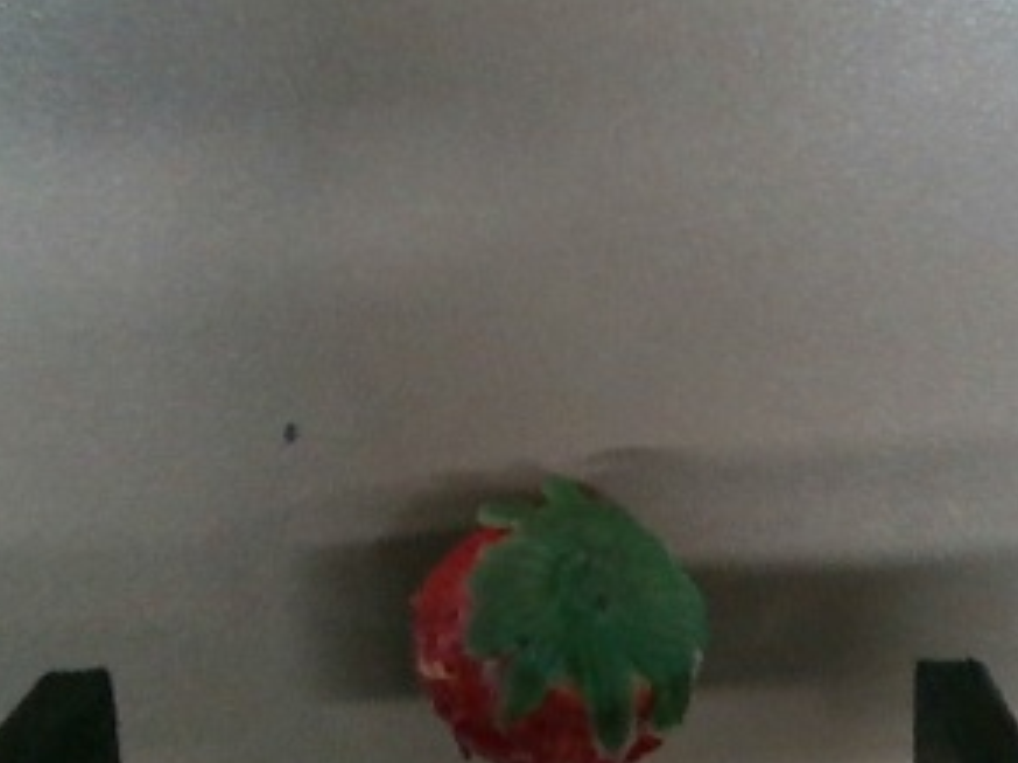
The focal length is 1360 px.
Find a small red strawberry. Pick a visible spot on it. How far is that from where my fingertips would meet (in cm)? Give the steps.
Where the fingertips would meet: at (518, 684), depth ≈ 16.4 cm
Small red strawberry: at (554, 624), depth ≈ 14.9 cm
Forward = object depth − fingertip depth = 14.9 − 16.4 = -1.5 cm
Right of the fingertips ≈ 0.5 cm
Down from the fingertips ≈ -1.2 cm
Total distance = √(forward² + right² + down²) = √((-1.5)² + 0.5² + (-1.2)²) = 2.0 cm
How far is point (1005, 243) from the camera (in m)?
0.161
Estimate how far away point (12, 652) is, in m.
0.175
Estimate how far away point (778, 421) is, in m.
0.166
